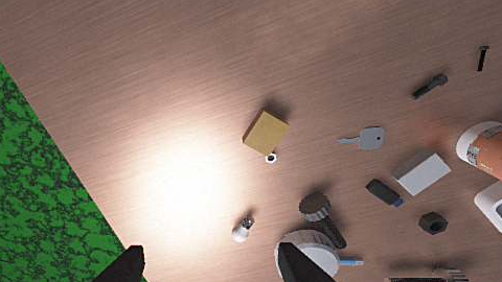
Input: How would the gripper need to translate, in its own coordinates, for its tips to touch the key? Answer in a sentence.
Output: The move that takes the tool tip to the key, in its own frame, is 18.6 cm right, 2.0 cm up and 17.7 cm forward.
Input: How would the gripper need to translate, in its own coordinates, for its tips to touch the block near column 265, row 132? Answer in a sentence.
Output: The move that takes the tool tip to the block near column 265, row 132, in its own frame, is 6.2 cm right, 3.0 cm up and 16.7 cm forward.
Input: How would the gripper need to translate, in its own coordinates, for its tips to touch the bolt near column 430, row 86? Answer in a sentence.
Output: The move that takes the tool tip to the bolt near column 430, row 86, in its own frame, is 23.1 cm right, 8.0 cm up and 15.9 cm forward.
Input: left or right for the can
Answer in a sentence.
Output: Compared with the jaws, the can is off to the right.
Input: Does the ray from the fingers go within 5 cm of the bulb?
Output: nope
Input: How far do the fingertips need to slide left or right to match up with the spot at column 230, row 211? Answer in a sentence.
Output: Lining my fingers up with the spot at column 230, row 211 takes a sideways move of 2.9 cm right.
